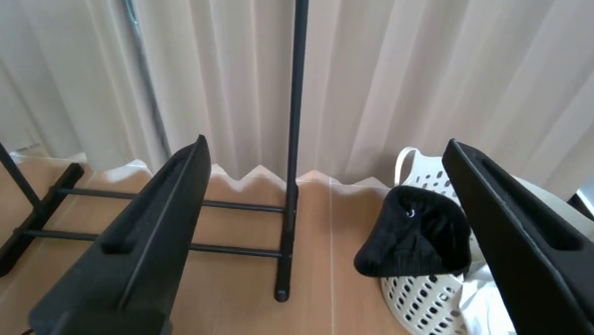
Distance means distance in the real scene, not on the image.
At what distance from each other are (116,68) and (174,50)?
190mm

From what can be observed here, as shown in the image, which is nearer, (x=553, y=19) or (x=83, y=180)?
(x=553, y=19)

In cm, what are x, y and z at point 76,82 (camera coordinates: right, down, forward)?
(-61.9, -23.8, 91.6)

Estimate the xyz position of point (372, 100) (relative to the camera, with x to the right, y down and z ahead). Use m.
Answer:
(0.215, -0.188, 0.911)

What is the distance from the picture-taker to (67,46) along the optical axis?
2.795 ft

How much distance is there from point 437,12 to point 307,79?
359 millimetres

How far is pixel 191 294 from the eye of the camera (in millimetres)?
864

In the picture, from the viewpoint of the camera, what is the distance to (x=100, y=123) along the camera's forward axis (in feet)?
3.360

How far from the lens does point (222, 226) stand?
1.028 meters

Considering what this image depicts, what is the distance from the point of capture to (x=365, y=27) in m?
0.788

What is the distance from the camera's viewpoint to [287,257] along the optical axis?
3.031 ft

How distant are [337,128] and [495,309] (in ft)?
2.117

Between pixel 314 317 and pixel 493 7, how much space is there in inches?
33.91

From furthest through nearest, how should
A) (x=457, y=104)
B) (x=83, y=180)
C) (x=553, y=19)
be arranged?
1. (x=83, y=180)
2. (x=457, y=104)
3. (x=553, y=19)

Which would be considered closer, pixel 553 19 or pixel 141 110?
pixel 553 19

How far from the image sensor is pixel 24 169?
115.6 centimetres

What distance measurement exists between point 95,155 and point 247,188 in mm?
512

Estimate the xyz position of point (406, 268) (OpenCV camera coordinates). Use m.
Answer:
(0.193, 0.177, 0.562)

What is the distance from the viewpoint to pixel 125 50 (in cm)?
81.7

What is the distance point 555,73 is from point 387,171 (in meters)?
0.536

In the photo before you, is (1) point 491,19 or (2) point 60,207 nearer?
(1) point 491,19

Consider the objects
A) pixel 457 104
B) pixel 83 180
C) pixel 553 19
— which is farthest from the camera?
pixel 83 180

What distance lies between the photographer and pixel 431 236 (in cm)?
62.9
